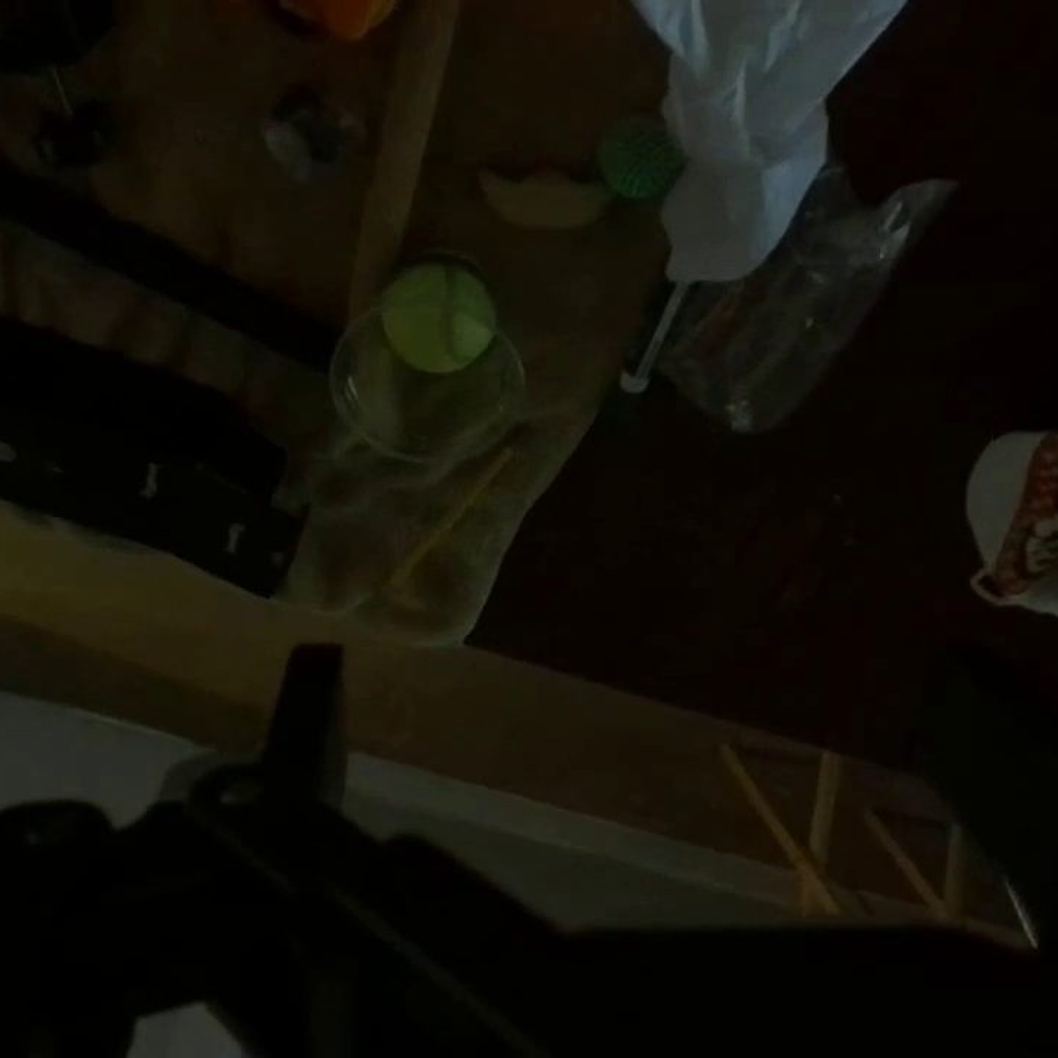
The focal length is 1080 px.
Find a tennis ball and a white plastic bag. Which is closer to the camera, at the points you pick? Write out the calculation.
Tennis ball: pixel (438, 306), depth ≈ 55.1 cm
White plastic bag: pixel (764, 53), depth ≈ 46.4 cm
Depths: 46.4 < 55.1
Closer to the camera: white plastic bag
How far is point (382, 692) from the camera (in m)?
1.936
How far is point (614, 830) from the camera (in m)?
2.119
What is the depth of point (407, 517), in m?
0.725
